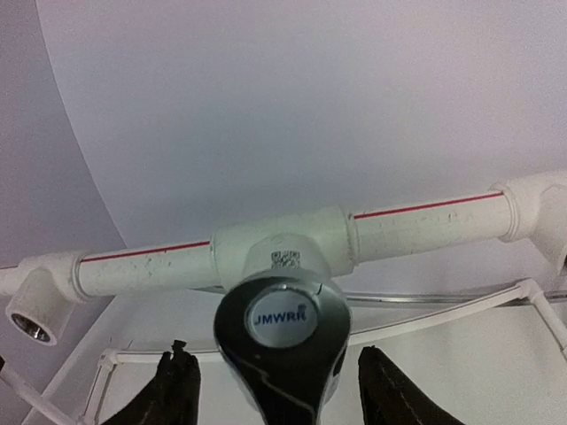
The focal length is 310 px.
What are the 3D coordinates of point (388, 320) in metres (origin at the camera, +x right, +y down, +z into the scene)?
(0.211, 0.203, 0.529)

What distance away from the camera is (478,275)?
51.0cm

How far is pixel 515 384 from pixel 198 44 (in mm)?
755

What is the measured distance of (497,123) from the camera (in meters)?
0.360

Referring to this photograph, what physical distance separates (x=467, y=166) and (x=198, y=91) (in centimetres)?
45.4

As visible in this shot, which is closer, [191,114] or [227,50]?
[227,50]

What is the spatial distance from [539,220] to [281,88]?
1.299ft

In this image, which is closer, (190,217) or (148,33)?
(148,33)

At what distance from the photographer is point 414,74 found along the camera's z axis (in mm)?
367

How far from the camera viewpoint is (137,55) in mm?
465

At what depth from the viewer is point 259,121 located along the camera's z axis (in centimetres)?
47.9

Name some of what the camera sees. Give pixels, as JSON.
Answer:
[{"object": "silver faucet", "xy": [279, 320]}]

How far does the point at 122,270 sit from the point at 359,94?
1.272 ft

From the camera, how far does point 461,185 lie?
432 millimetres

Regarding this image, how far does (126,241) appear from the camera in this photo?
769 millimetres

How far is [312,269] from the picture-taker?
0.116 metres

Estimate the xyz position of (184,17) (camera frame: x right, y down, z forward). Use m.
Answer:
(-0.149, -0.315, 0.408)

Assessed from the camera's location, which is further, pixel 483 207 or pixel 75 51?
pixel 75 51
